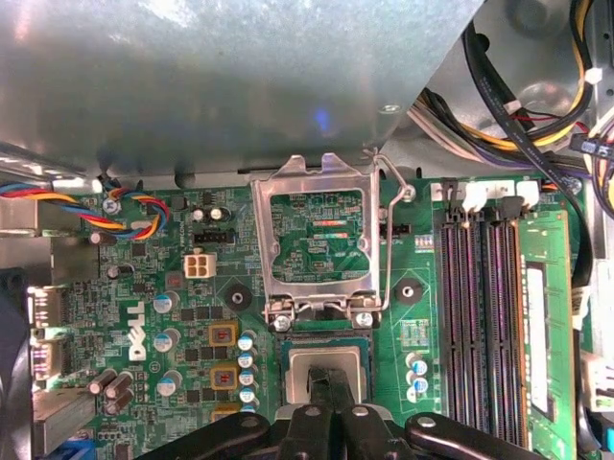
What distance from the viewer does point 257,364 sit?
16.9 centimetres

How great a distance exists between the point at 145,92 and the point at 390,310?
0.13 metres

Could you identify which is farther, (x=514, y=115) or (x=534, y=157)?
(x=514, y=115)

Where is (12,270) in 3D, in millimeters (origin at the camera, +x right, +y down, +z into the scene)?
(-90, 11, 115)

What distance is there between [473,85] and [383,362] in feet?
0.45

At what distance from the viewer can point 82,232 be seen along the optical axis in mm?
168

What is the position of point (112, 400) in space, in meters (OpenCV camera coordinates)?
(-0.082, 0.070, 0.159)

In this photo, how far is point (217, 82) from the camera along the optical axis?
3.22 inches

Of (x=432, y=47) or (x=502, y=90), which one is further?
(x=502, y=90)

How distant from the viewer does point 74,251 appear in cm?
15.7

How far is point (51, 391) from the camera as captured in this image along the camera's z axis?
0.16m

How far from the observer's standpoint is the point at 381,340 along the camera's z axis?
169mm

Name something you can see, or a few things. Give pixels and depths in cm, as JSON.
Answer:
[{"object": "socket", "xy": [282, 377], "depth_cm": 16.5}, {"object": "motherboard", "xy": [422, 336], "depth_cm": 16.8}]

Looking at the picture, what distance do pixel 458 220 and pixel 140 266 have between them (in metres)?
0.14

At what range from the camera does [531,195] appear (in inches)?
5.88

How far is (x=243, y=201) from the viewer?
0.17 meters

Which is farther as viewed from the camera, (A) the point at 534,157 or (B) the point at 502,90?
(B) the point at 502,90

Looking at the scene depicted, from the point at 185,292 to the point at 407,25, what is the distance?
144 mm
